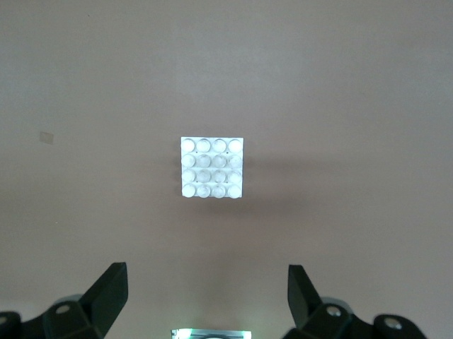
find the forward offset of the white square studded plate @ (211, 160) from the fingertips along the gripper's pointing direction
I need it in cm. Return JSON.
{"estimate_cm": 40.3}
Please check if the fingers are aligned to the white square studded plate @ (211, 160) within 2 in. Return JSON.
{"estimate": true}
